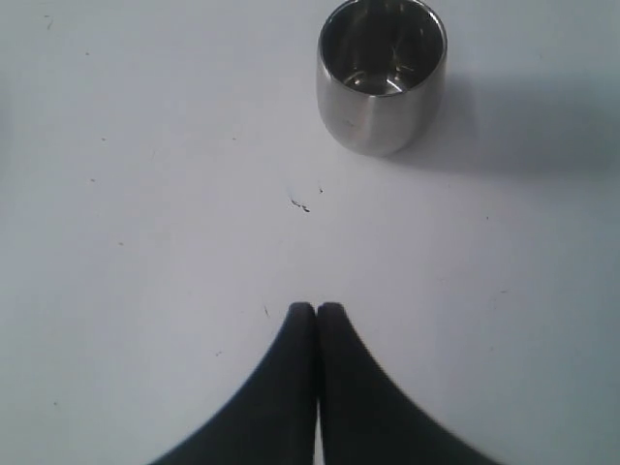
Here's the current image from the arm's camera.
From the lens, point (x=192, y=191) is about 32.0cm away.
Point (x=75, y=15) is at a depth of 39.5cm.
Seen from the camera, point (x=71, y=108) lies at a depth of 35.7cm.
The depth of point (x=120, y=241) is 31.0cm.
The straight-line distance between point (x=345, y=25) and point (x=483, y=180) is 12.9cm.
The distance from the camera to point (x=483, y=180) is 30.4cm.
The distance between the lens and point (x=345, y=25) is 27.6cm.
